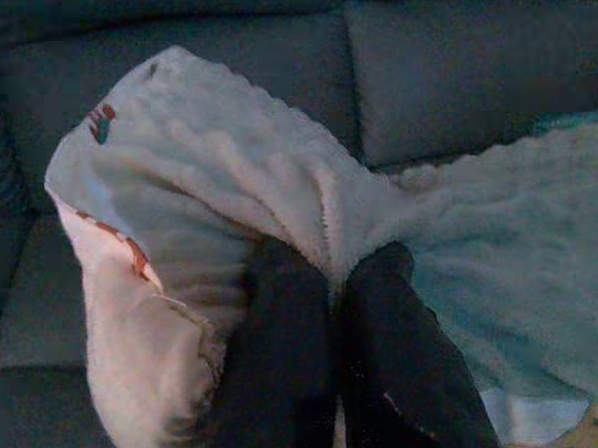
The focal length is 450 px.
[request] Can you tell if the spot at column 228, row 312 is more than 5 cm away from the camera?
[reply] Yes.
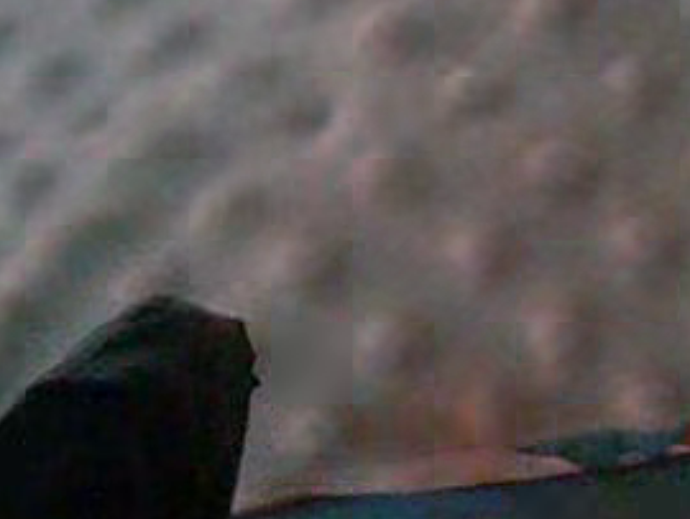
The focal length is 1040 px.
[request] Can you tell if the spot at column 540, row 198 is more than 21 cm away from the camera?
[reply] No.
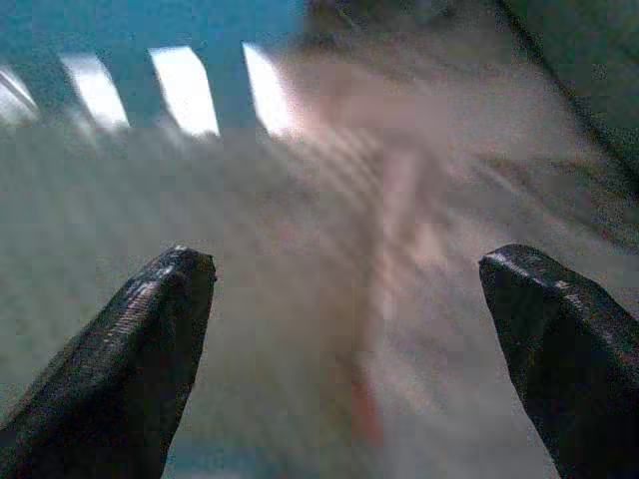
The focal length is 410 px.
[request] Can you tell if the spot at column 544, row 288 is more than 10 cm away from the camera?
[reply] No.
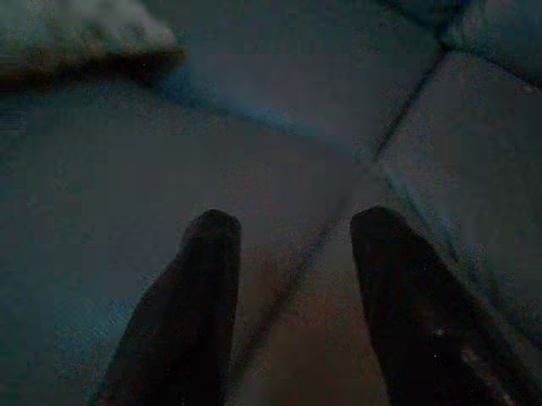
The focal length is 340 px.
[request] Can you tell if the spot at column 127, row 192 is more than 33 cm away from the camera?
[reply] No.
